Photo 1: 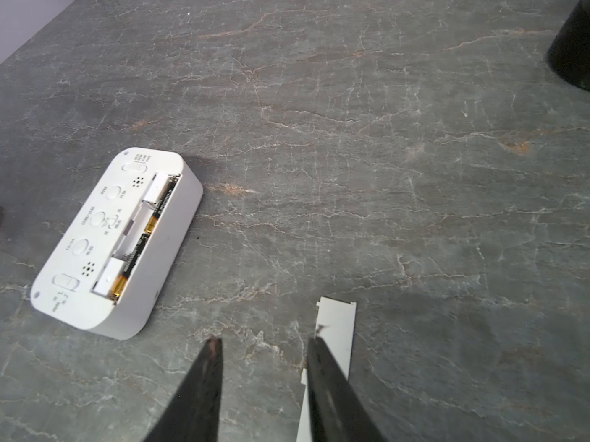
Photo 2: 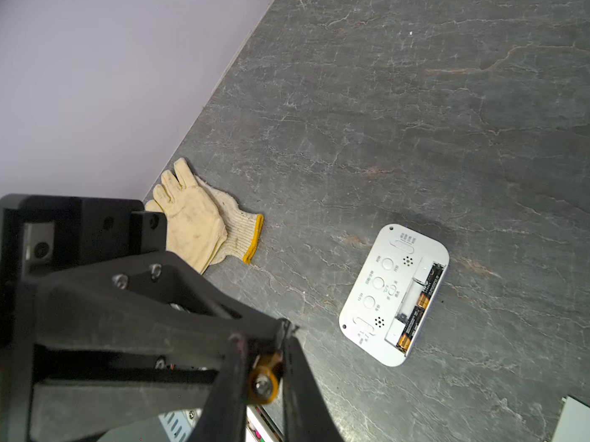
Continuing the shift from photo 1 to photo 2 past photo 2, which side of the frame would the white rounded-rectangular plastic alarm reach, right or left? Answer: Right.
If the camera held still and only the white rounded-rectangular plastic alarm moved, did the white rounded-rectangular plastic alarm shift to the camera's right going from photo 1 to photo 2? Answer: Yes.
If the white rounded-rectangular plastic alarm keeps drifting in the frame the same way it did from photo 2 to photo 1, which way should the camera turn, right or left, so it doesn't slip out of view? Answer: Left.
